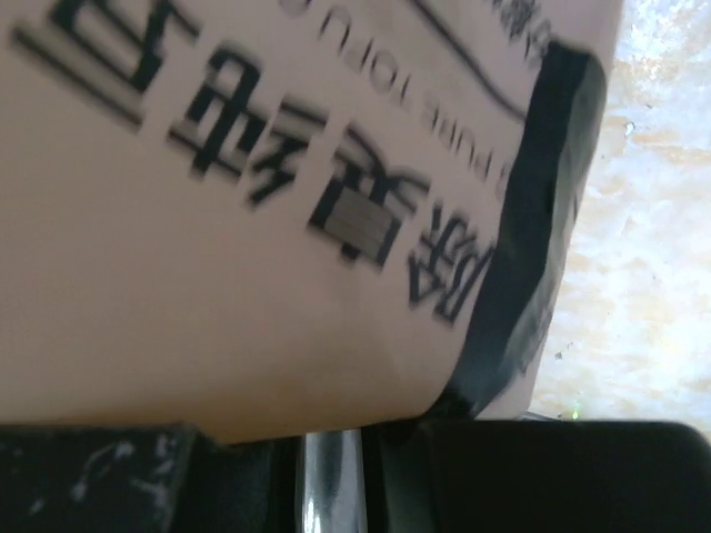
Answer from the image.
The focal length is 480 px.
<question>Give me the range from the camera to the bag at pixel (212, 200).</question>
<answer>~2 inches</answer>
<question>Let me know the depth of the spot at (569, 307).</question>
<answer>~10 inches</answer>
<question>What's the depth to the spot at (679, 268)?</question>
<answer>~9 inches</answer>
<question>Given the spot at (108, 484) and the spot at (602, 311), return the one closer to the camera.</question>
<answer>the spot at (108, 484)</answer>
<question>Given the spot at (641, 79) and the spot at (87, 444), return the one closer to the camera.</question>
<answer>the spot at (87, 444)</answer>
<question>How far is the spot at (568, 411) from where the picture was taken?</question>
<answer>~14 inches</answer>
